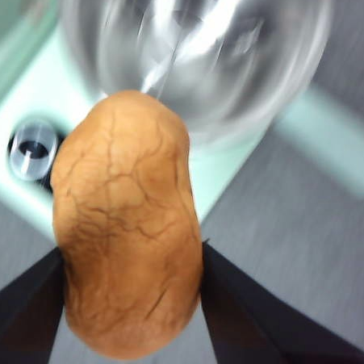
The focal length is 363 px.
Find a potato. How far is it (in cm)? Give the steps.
Position in the image: (129, 218)
Opposite edges: (55, 233), (196, 216)
Apparent size = √((196 - 55)² + (233 - 216)²) = 142 px
Actual size ≈ 4.3 cm
Depth = focal length × actual size / apparent size = 363 × 4.3 / 142 = 11.0 cm
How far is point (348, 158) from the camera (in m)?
0.350
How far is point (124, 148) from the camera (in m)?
0.109
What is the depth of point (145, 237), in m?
0.105
